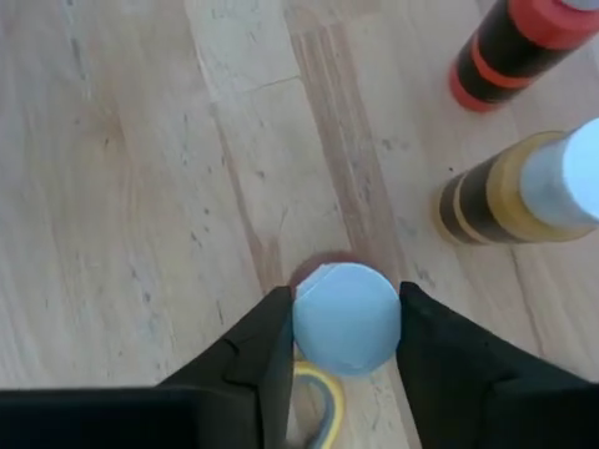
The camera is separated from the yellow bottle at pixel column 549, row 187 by 10.0 cm.
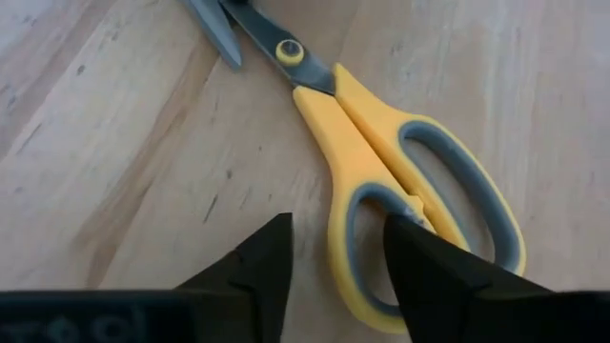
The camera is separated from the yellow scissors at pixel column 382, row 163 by 10.7 cm.
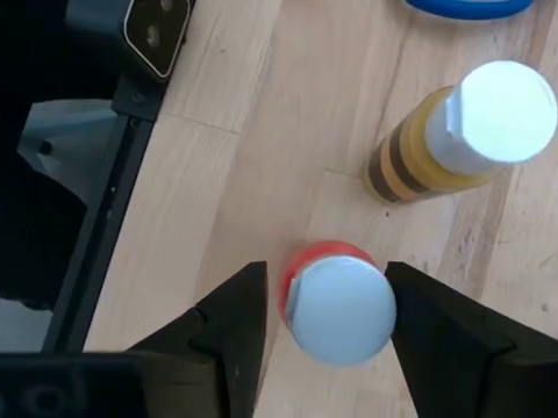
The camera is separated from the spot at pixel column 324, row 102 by 18.0 cm.
